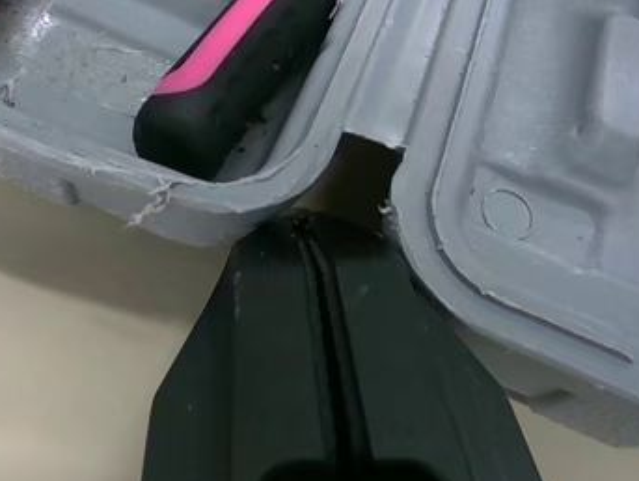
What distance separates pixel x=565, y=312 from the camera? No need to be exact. Looks like 3 in.
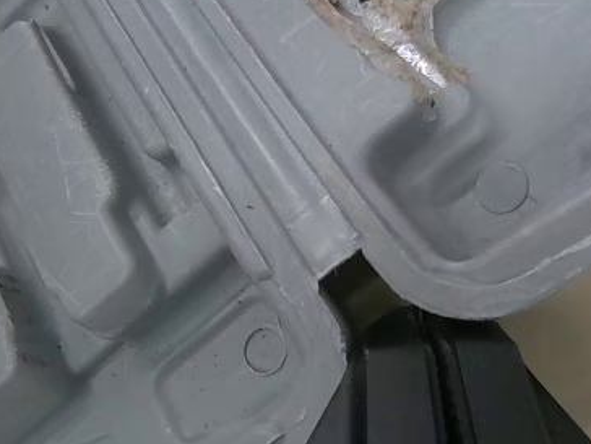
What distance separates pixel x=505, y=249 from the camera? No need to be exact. Looks like 3 in.
